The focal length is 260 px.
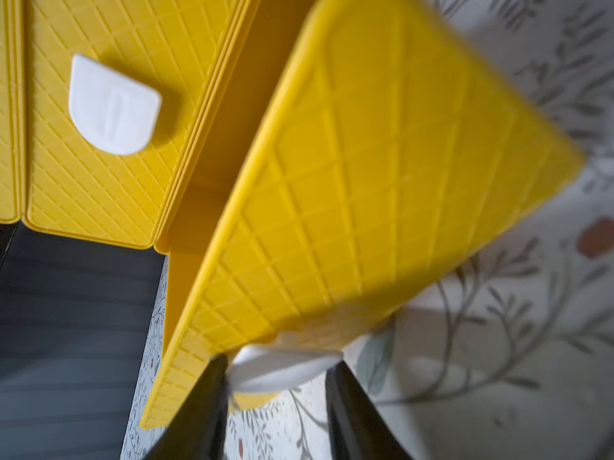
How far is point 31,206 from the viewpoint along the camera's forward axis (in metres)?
0.132

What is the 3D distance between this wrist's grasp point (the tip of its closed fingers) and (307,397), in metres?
0.051

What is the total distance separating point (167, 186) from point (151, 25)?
0.077 m

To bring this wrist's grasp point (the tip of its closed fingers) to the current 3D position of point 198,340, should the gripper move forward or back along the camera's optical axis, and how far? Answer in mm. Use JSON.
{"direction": "back", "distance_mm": 19}

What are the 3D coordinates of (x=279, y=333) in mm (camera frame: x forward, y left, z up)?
(87, 10, -32)

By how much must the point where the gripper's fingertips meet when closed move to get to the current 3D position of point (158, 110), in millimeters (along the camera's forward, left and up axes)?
(19, 61, 102)

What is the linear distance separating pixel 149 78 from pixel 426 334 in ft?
0.500

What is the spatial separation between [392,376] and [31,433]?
72.5 cm

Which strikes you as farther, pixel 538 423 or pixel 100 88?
pixel 100 88

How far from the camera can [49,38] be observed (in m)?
0.091

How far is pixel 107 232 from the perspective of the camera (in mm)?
159

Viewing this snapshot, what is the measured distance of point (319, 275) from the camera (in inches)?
2.74

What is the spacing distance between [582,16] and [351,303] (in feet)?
0.344

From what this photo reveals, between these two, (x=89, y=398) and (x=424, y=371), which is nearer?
(x=424, y=371)

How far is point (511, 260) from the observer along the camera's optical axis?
84 millimetres

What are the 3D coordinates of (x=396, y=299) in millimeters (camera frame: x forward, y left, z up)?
(94, -30, -22)

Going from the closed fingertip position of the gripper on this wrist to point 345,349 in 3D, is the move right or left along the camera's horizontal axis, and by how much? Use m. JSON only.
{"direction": "right", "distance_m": 0.027}

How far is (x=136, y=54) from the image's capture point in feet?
0.339

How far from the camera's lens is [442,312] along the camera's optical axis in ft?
0.314

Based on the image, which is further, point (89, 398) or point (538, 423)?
point (89, 398)

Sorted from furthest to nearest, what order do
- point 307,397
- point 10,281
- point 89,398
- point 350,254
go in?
1. point 89,398
2. point 10,281
3. point 307,397
4. point 350,254

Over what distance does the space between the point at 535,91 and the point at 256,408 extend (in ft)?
0.644

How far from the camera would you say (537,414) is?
7.4 centimetres

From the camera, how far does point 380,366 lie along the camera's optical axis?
0.108 m

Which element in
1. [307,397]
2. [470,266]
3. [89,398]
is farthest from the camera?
[89,398]

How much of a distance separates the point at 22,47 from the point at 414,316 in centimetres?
18.3

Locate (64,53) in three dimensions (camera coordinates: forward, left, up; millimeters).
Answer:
(96, 101, 69)
